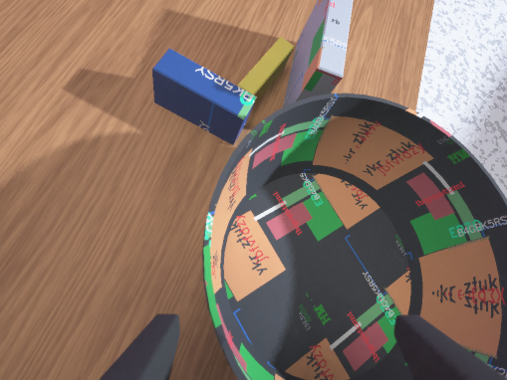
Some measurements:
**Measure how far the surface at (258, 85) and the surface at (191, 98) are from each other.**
1.7 inches

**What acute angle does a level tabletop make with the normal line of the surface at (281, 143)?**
13 degrees

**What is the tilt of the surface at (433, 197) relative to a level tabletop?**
77 degrees

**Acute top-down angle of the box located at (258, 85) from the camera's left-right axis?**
57 degrees

